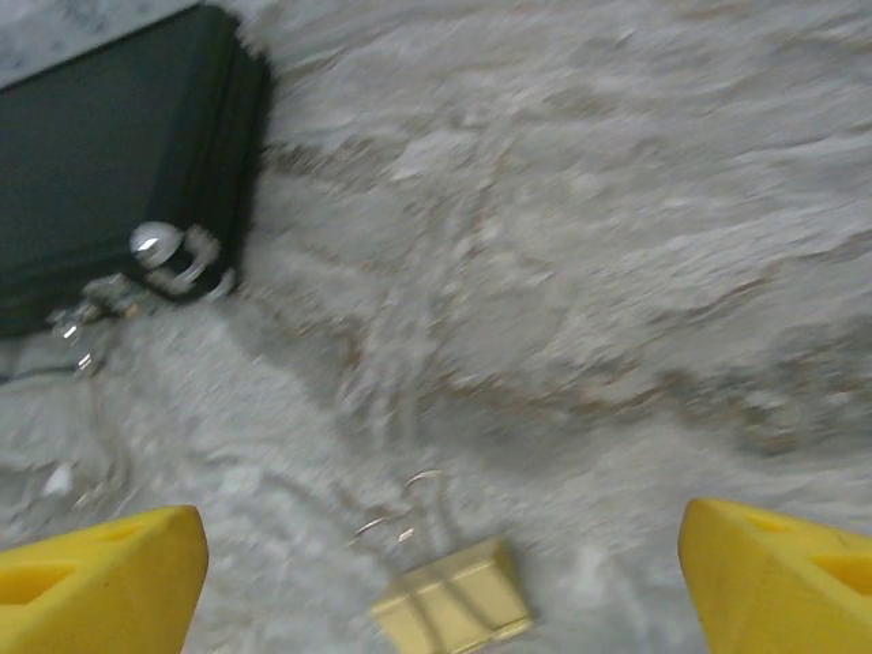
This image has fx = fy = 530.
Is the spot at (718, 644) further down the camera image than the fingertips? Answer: Yes.
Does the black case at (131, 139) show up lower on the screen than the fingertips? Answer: No.
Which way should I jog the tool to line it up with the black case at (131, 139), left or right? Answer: Hmm, left.
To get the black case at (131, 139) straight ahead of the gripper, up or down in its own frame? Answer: The gripper should go up.
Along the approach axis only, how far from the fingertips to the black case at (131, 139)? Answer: 26 centimetres along the approach axis.
